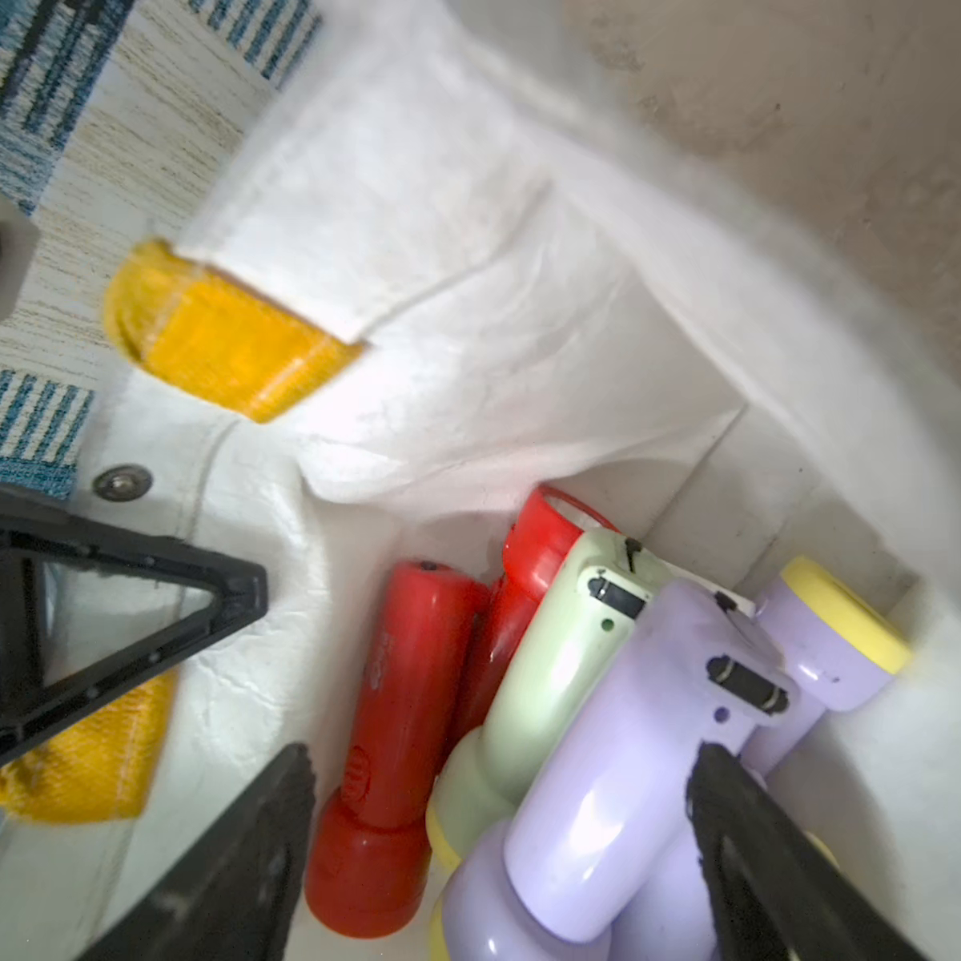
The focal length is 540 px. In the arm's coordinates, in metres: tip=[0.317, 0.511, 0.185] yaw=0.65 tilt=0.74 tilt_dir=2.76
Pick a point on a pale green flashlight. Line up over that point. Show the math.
Pale green flashlight: pixel (541, 665)
Spot straight below the gripper: (587, 718)
Offset right in the image ≈ -0.022 m
Offset up in the image ≈ 0.008 m
Image right, in the arm's axes = (cos(yaw), sin(yaw)) = (cos(0.65), sin(0.65)) = (0.796, 0.605)
Image up, in the arm's axes = (-sin(yaw), cos(yaw)) = (-0.605, 0.796)
Move = offset right × image right + offset up × image up = -0.022 × (0.796, 0.605) + 0.008 × (-0.605, 0.796) = (-0.022, -0.007) m
New position = tip + move = (0.317, 0.511) + (-0.022, -0.007) = (0.295, 0.504) m
Length of the move = √((-0.022)² + (-0.007)²) = 0.023 m
Lined up already (within 0.02 m)? 0.023 ≥ 0.02, so no
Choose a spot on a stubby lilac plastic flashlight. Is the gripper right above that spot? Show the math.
Stubby lilac plastic flashlight: pixel (624, 750)
Spot straight below the gripper: (587, 718)
Offset right in the image ≈ 0.011 m
Offset up in the image ≈ -0.004 m
Image right, in the arm's axes = (cos(yaw), sin(yaw)) = (cos(0.65), sin(0.65)) = (0.796, 0.605)
Image up, in the arm's axes = (-sin(yaw), cos(yaw)) = (-0.605, 0.796)
Move = offset right × image right + offset up × image up = 0.011 × (0.796, 0.605) + (-0.004) × (-0.605, 0.796) = (0.011, 0.003) m
New position = tip + move = (0.317, 0.511) + (0.011, 0.003) = (0.328, 0.514) m
Length of the move = √(0.011² + 0.003²) = 0.011 m
Lined up (within 0.02 m)? 0.011 < 0.02, so yes
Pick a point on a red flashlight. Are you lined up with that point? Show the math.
Red flashlight: pixel (400, 708)
Spot straight below the gripper: (587, 718)
Offset right in the image ≈ -0.078 m
Offset up in the image ≈ -0.012 m
Image right, in the arm's axes = (cos(yaw), sin(yaw)) = (cos(0.65), sin(0.65)) = (0.796, 0.605)
Image up, in the arm's axes = (-sin(yaw), cos(yaw)) = (-0.605, 0.796)
Move = offset right × image right + offset up × image up = -0.078 × (0.796, 0.605) + (-0.012) × (-0.605, 0.796) = (-0.055, -0.057) m
New position = tip + move = (0.317, 0.511) + (-0.055, -0.057) = (0.262, 0.454) m
Length of the move = √((-0.055)² + (-0.057)²) = 0.079 m
Lined up (within 0.02 m)? 0.079 ≥ 0.02, so no
